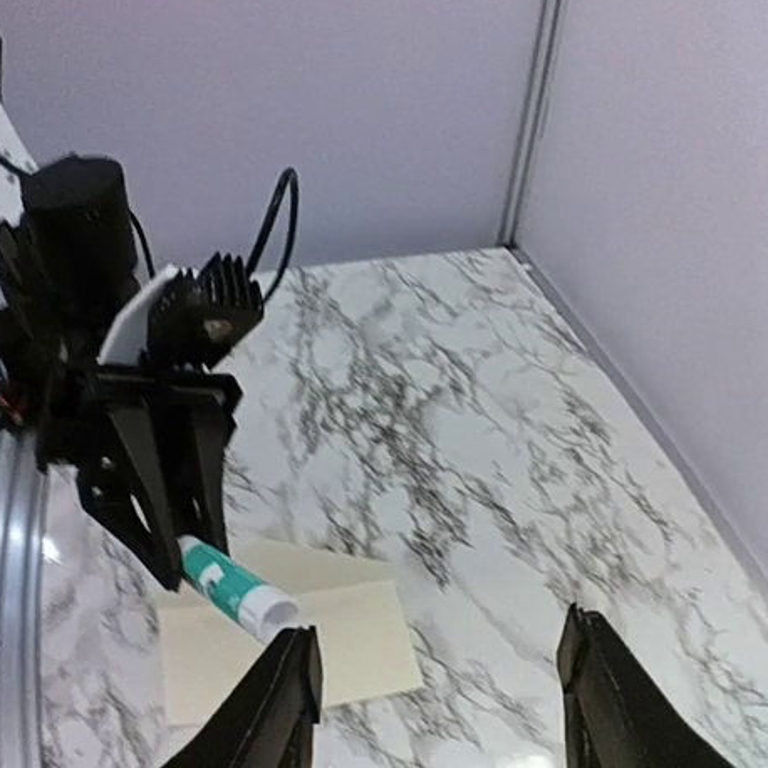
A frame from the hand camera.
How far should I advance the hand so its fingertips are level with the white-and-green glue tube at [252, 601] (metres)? 0.063 m in the pointing direction.
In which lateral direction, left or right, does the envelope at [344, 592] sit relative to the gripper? Left for the envelope at [344, 592].
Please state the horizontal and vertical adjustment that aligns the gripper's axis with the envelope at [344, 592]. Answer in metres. In the gripper's own frame, pointing the fingers straight at the envelope at [344, 592] calls for a shift of 0.070 m left and 0.315 m down.
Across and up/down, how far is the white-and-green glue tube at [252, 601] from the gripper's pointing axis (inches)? The gripper should go 2.3 in left and 2.4 in down.
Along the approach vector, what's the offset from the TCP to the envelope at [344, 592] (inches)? 11.5 in more.
